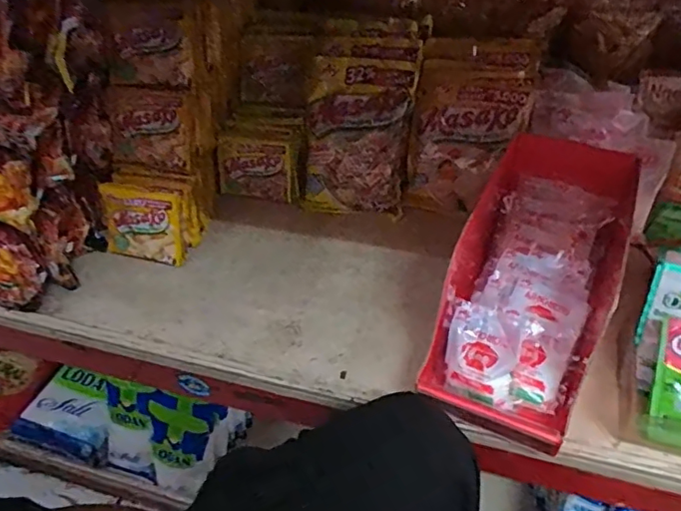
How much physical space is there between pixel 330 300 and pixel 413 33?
29.1cm

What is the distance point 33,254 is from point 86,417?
0.459 m

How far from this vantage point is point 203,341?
511 mm

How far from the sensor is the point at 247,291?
0.553 metres

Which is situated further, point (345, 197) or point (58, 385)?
point (58, 385)

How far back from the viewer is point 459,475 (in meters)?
0.387

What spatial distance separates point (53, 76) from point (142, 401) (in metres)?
0.502

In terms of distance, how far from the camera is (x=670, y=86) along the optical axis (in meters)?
0.566

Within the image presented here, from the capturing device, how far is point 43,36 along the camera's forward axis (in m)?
0.516

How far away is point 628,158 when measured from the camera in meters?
0.492

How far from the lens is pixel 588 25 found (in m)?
0.609

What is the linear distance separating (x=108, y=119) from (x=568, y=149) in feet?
1.525

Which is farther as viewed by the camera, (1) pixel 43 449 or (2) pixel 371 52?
(1) pixel 43 449

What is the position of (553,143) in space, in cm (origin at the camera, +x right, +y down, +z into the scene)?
(19.7, -10.4, 51.1)

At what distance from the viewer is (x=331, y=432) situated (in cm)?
40.1

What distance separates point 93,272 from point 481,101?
17.83 inches

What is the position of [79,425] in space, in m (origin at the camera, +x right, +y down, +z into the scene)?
(-0.422, 0.275, 0.894)

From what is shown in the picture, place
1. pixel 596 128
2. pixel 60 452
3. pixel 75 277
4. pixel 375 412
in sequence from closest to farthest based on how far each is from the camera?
pixel 375 412, pixel 596 128, pixel 75 277, pixel 60 452

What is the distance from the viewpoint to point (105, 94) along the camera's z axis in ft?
1.891

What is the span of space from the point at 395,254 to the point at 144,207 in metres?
0.263

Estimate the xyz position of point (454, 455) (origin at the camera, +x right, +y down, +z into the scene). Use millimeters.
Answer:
(81, 142, 393)

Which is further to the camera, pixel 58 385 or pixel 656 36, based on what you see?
pixel 58 385

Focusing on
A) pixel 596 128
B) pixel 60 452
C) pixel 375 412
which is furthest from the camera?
pixel 60 452
